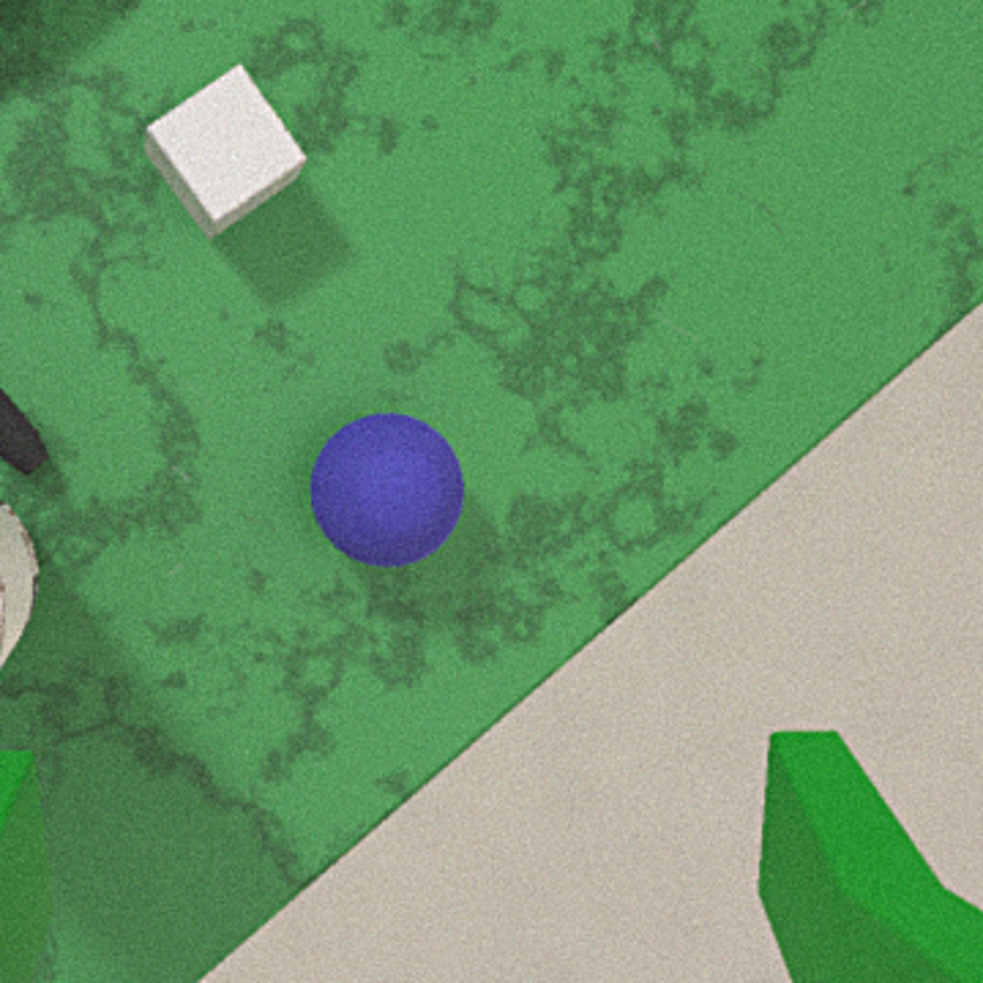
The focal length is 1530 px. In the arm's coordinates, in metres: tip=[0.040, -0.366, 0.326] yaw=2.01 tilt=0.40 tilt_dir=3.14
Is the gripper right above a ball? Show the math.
Ball: at (386, 490)
Going straight down, the gripper lands at: (233, 625)
Gap right in the picture ≈ 0.035 m
Gap up in the picture ≈ 0.035 m
Picture right, in the arm's axes = (cos(yaw), sin(yaw)) = (cos(2.01), sin(2.01)) = (-0.425, 0.905)
Picture up, in the arm's axes = (-sin(yaw), cos(yaw)) = (-0.905, -0.425)
Move = gap right × picture right + gap up × picture up = 0.035 × (-0.425, 0.905) + 0.035 × (-0.905, -0.425) = (-0.047, 0.017) m
Goal = tip + move = (0.040, -0.366) + (-0.047, 0.017) = (-0.007, -0.349) m
Length of the move = √((-0.047)² + 0.017²) = 0.050 m
Lined up (within 0.02 m)? 0.050 ≥ 0.02, so no
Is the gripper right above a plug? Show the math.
Plug: at (1, 421)
Going straight down, the gripper lands at: (233, 625)
Gap right in the picture ≈ -0.058 m
Gap up in the picture ≈ 0.054 m
Picture right, in the arm's axes = (cos(yaw), sin(yaw)) = (cos(2.01), sin(2.01)) = (-0.425, 0.905)
Picture up, in the arm's axes = (-sin(yaw), cos(yaw)) = (-0.905, -0.425)
Move = gap right × picture right + gap up × picture up = -0.058 × (-0.425, 0.905) + 0.054 × (-0.905, -0.425) = (-0.024, -0.075) m
Goal = tip + move = (0.040, -0.366) + (-0.024, -0.075) = (0.016, -0.441) m
Length of the move = √((-0.024)² + (-0.075)²) = 0.079 m
Lined up (within 0.02 m)? 0.079 ≥ 0.02, so no
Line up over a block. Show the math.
Block: at (225, 151)
Going straight down, the gripper lands at: (233, 625)
Gap right in the picture ≈ -0.001 m
Gap up in the picture ≈ 0.120 m
Picture right, in the arm's axes = (cos(yaw), sin(yaw)) = (cos(2.01), sin(2.01)) = (-0.425, 0.905)
Picture up, in the arm's axes = (-sin(yaw), cos(yaw)) = (-0.905, -0.425)
Move = gap right × picture right + gap up × picture up = -0.001 × (-0.425, 0.905) + 0.120 × (-0.905, -0.425) = (-0.108, -0.052) m
Goal = tip + move = (0.040, -0.366) + (-0.108, -0.052) = (-0.068, -0.418) m
Length of the move = √((-0.108)² + (-0.052)²) = 0.120 m
Lined up already (within 0.02 m)? 0.120 ≥ 0.02, so no
